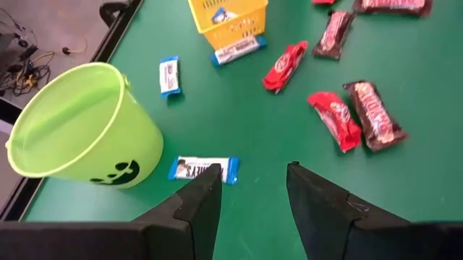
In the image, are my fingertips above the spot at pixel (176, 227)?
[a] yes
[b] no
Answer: [a] yes
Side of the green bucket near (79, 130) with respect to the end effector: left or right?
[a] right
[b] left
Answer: [b] left
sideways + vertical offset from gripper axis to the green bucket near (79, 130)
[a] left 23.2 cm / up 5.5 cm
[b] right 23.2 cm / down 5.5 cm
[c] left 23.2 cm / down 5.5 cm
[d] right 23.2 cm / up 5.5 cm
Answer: [c] left 23.2 cm / down 5.5 cm
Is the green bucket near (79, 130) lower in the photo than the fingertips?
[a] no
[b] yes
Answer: [a] no
